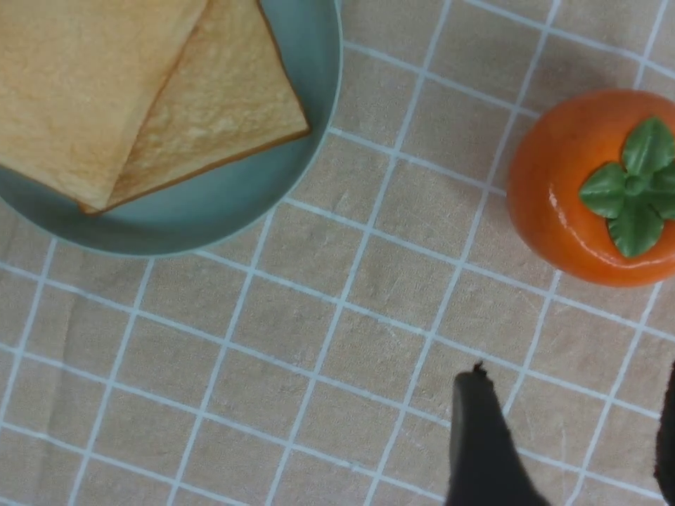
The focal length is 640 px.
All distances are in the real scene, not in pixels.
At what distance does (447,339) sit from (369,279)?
51mm

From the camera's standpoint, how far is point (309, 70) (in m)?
0.308

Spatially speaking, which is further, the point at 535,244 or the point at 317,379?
the point at 317,379

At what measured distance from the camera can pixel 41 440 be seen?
33.5 centimetres

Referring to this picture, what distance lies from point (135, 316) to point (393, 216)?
5.59 inches

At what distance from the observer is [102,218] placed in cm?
31.8

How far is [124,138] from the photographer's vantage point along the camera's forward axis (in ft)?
0.932

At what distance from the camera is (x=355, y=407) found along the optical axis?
0.331 meters

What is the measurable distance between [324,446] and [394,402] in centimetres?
4.4

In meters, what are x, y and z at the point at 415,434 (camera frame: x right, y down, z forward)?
(0.041, 0.095, 0.332)

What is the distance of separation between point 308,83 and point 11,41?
0.425 ft

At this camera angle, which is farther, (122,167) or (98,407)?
(98,407)

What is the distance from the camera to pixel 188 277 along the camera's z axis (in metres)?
0.326

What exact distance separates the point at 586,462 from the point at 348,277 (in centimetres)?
15.7

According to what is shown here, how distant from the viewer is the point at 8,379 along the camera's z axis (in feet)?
1.088

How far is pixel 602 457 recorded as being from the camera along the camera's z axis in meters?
0.332

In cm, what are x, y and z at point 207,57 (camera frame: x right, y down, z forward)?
(-6.1, -9.1, 29.8)

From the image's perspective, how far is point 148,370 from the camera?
0.330m

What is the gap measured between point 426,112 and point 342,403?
154 millimetres

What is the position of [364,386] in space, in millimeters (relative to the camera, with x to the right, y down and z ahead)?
(14, 70, 330)
